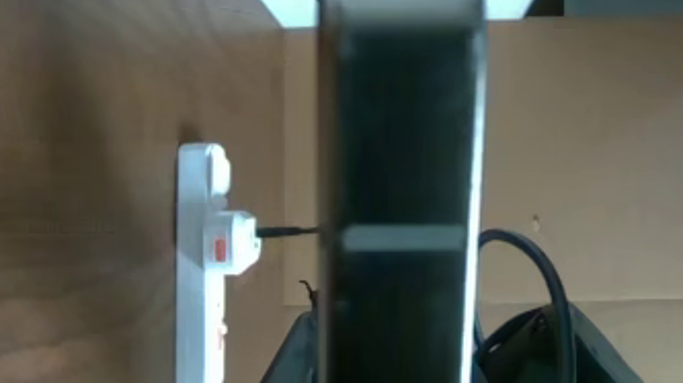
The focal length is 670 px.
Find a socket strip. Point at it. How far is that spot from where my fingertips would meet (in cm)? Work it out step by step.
Where the fingertips would meet: at (389, 349), depth ~ 9.5 cm
Socket strip: at (208, 285), depth ~ 53.5 cm
Ahead = object depth - fingertip depth = 53.5 - 9.5 = 44.0 cm
Right of the fingertips ~ -15.0 cm
Down from the fingertips ~ 10.5 cm
Distance = sqrt(ahead**2 + right**2 + down**2) = sqrt(44.0**2 + (-15.0)**2 + 10.5**2) = 47.7 cm
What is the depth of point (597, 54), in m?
0.96
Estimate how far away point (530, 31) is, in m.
0.97
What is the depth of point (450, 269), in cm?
5.9
